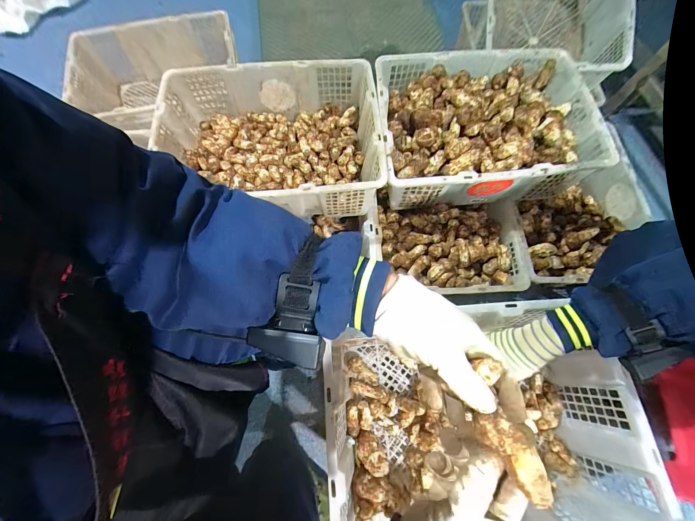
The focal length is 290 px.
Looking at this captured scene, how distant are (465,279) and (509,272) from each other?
102mm

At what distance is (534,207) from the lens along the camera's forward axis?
2.572ft

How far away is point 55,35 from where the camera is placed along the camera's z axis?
0.811 m

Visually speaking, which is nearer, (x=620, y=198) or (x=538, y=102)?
(x=538, y=102)

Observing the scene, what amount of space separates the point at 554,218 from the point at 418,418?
0.626m

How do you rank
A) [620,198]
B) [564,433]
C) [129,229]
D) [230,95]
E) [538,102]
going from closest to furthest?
[129,229] < [564,433] < [538,102] < [230,95] < [620,198]

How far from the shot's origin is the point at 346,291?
0.813 feet

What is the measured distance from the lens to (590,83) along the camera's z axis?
2.629 ft

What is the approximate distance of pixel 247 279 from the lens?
0.246 m

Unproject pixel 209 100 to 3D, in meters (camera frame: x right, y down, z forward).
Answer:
(-0.333, -0.385, 0.704)

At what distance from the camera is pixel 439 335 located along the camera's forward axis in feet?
0.855

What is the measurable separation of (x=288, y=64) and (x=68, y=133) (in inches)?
22.48

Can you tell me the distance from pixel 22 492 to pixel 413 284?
0.260 m

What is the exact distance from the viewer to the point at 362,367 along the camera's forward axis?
583mm

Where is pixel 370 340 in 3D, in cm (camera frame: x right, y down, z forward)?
(4.8, 16.9, 61.9)

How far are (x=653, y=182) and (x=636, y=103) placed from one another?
1.018 feet

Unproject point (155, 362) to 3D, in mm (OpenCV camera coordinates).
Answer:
(-215, 114, 326)

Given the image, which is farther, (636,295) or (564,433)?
(564,433)

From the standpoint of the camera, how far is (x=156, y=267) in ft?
0.789

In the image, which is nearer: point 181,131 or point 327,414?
point 327,414

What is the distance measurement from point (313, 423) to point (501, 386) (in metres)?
0.581

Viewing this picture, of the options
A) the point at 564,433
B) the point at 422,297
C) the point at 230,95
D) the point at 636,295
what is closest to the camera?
the point at 422,297

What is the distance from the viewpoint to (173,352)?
0.329 meters
